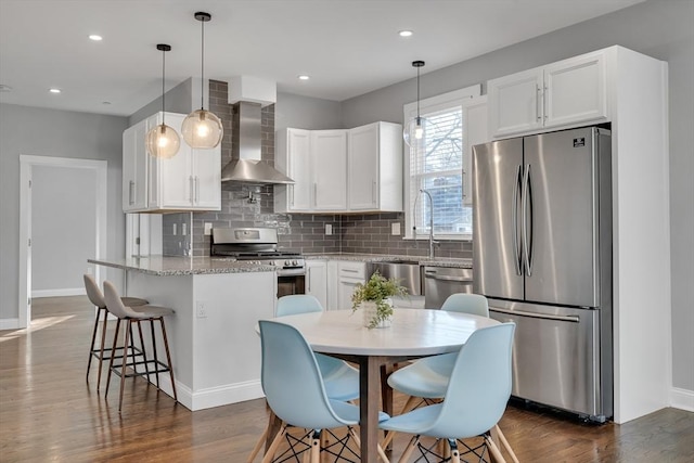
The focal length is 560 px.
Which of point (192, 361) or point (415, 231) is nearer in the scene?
point (192, 361)

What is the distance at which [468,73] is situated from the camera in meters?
5.21

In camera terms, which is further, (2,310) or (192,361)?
(2,310)

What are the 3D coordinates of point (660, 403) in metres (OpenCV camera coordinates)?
(2.06, 1.13, 3.70)

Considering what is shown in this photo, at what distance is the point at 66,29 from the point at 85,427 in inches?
118

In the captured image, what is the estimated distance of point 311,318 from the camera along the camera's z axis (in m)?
2.83

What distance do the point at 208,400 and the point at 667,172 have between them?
3443mm

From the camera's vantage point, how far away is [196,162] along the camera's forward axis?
18.1 ft

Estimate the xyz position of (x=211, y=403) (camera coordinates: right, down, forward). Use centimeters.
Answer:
(-91, 116, 380)

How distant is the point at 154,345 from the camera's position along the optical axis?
4148 mm

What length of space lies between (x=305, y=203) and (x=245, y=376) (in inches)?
103

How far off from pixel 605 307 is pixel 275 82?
3.98 meters

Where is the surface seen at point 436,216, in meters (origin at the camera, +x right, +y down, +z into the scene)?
(0.88, -0.15, 5.54)

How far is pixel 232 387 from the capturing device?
391 centimetres

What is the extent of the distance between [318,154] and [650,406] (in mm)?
3969

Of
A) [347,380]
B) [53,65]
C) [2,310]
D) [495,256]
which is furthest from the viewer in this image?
[2,310]

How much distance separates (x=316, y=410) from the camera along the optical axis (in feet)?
6.84

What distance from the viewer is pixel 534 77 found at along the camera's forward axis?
3.91m

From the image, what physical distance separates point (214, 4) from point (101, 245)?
4.69m

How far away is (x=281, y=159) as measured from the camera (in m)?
6.16

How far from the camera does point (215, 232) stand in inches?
228

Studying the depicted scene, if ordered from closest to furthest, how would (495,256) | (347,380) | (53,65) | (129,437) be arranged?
(347,380) < (129,437) < (495,256) < (53,65)

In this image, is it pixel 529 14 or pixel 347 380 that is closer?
pixel 347 380
